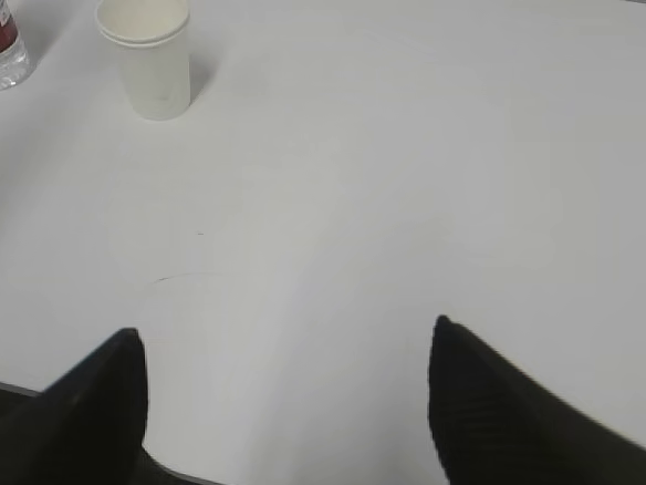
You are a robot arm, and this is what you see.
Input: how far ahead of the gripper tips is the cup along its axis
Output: 15.6 in
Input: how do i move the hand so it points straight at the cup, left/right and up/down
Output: left: 3.8 in; up: 2.2 in
